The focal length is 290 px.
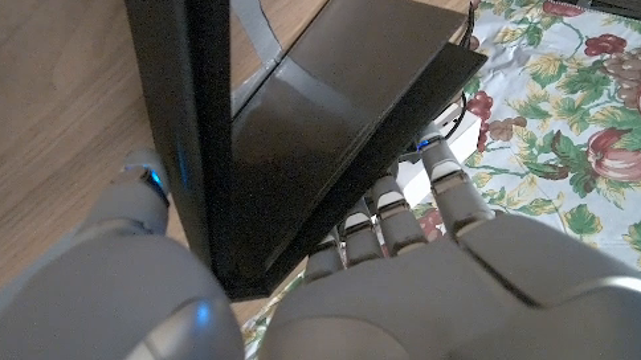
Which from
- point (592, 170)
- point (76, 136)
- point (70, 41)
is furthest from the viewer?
point (592, 170)

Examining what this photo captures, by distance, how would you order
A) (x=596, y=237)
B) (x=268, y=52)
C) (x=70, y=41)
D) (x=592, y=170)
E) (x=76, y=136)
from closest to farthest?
(x=70, y=41) → (x=76, y=136) → (x=268, y=52) → (x=596, y=237) → (x=592, y=170)

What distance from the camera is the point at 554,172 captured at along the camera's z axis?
1.301 feet

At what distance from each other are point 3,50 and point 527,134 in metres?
0.538

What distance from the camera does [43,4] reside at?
0.142 meters

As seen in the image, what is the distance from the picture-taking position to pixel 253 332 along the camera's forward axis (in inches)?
16.62

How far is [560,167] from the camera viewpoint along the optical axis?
39.5cm

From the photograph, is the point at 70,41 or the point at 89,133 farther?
the point at 89,133

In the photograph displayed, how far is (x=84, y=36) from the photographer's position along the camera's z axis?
157 millimetres

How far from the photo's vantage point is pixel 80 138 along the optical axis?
0.181m

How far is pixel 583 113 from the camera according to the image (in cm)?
39.6

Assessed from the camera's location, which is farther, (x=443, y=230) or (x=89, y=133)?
(x=443, y=230)

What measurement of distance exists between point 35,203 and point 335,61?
20.6 cm

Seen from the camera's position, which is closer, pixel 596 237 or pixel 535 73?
pixel 596 237

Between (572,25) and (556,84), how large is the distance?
0.096m

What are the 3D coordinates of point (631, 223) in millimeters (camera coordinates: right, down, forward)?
(357, 46, 337)

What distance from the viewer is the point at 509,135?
443 millimetres

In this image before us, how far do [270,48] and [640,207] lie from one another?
0.441m

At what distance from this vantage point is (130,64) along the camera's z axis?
6.91 inches

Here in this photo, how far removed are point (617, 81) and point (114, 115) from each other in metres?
0.541

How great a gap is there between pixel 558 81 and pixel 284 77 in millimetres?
418

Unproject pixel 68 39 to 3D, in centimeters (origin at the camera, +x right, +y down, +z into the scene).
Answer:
(-13.1, -6.7, 15.4)

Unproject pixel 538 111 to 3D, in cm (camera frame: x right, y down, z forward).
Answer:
(31.5, -9.0, 42.7)
